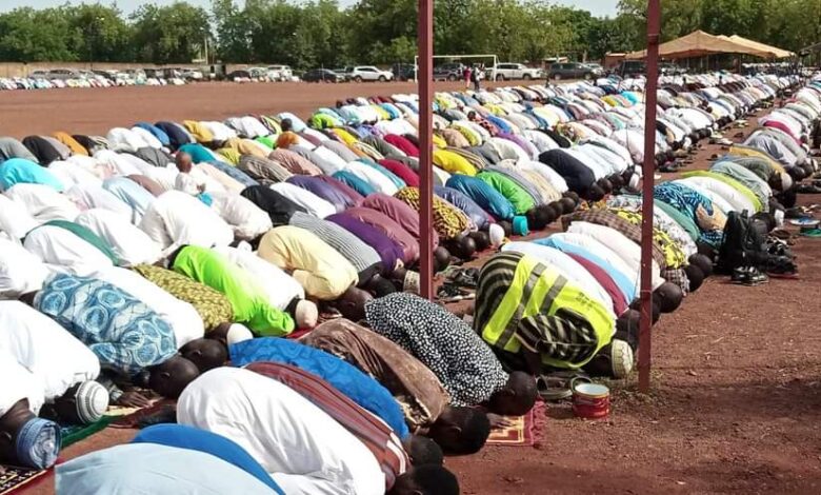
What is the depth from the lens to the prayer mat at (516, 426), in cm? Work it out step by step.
Edge pixels: (487, 443), (545, 411)
True size parallel to the image plane ~ 37.4 cm
Size in pixels = sqrt((545 - 487)**2 + (443 - 411)**2) = 66 px
Focal length ~ 960 px
Depth = focal length * true size / size in pixels = 960 * 37.4 / 66 = 544.0 cm
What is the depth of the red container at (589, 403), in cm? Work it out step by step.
Edge pixels: (572, 401), (610, 401)
True size parallel to the image plane ~ 22.9 cm
Size in pixels = 610 - 572 = 38 px
Depth = focal length * true size / size in pixels = 960 * 22.9 / 38 = 578.5 cm
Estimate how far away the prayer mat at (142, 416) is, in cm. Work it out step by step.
Edge pixels: (109, 426), (176, 414)
True size parallel to the image plane ~ 39.8 cm
Size in pixels = sqrt((176 - 109)**2 + (426 - 414)**2) = 68 px
Depth = focal length * true size / size in pixels = 960 * 39.8 / 68 = 561.9 cm
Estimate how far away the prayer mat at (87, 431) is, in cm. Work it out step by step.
Edge pixels: (62, 432), (114, 420)
True size parallel to the image plane ~ 30.0 cm
Size in pixels = sqrt((114 - 62)**2 + (432 - 420)**2) = 53 px
Depth = focal length * true size / size in pixels = 960 * 30.0 / 53 = 543.4 cm
